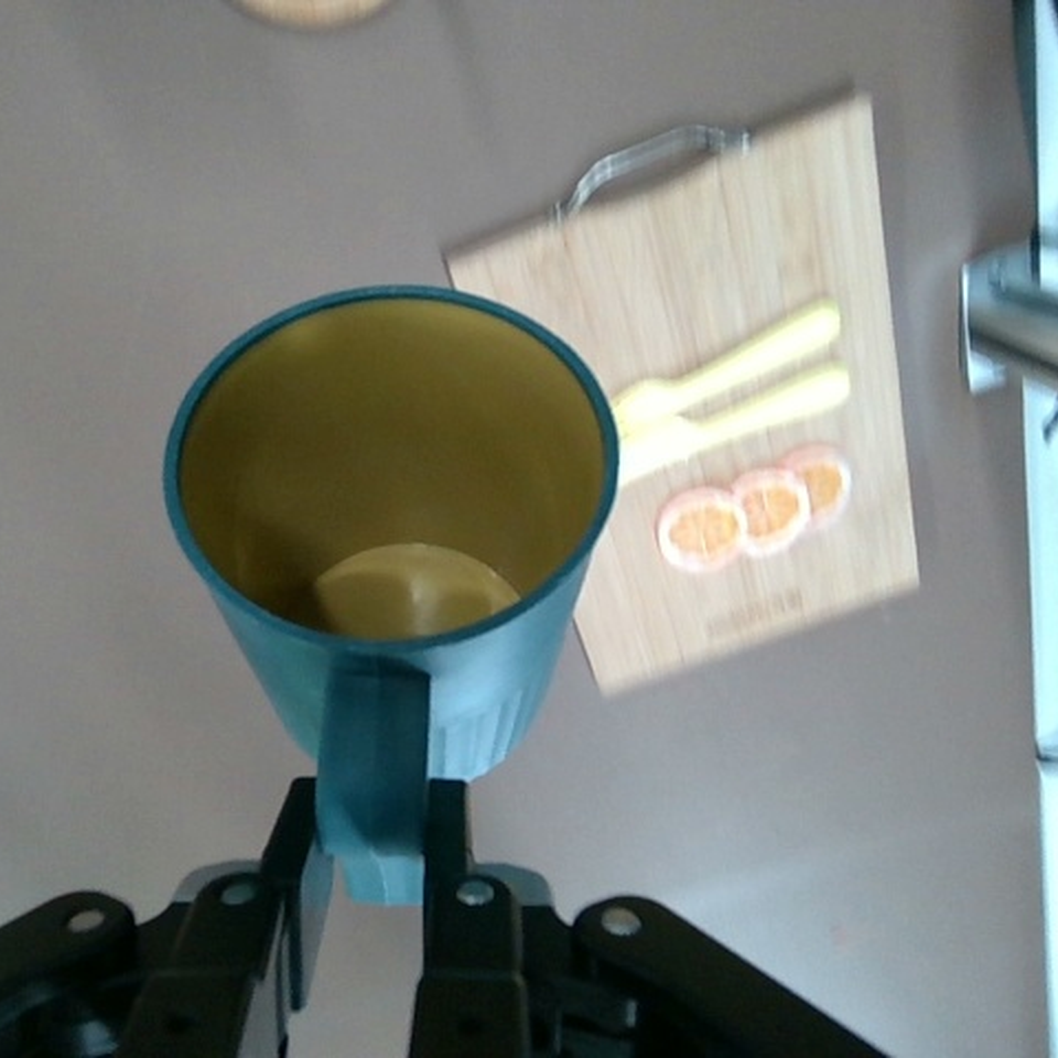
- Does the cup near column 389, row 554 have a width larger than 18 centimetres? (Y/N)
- N.
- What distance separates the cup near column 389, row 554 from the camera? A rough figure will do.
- It's roughly 24 centimetres from the lens.
